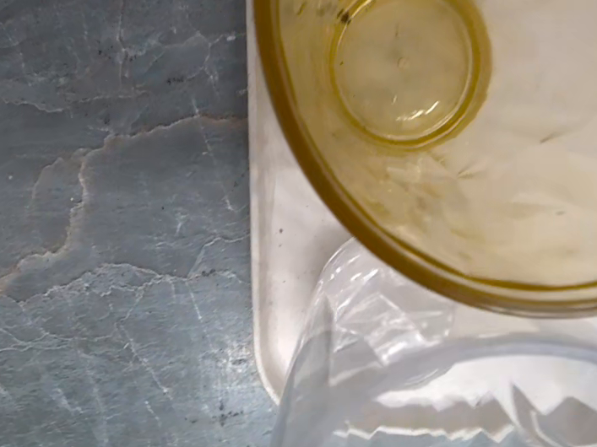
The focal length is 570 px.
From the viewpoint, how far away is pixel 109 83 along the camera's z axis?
216 mm

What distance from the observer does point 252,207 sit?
21.8 centimetres

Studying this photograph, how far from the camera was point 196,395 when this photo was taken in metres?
0.236

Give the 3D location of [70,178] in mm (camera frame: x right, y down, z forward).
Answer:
(-90, -17, 222)

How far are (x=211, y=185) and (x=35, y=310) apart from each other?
0.088 metres

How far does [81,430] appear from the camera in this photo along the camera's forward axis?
0.240 m

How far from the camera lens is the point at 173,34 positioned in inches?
8.35

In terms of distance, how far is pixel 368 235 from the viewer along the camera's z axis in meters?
0.079

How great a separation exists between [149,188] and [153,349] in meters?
0.063

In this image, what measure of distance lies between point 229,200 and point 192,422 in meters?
0.090

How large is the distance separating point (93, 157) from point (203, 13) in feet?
0.220

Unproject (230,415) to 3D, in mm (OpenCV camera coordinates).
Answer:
(-28, 75, 238)

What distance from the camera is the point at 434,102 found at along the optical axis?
211mm

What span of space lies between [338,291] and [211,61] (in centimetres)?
9.6

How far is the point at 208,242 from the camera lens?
225 millimetres

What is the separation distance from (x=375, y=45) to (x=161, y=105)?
8.3 cm

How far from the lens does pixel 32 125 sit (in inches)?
8.61

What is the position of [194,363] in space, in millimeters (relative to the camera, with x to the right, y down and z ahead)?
(-43, 54, 234)
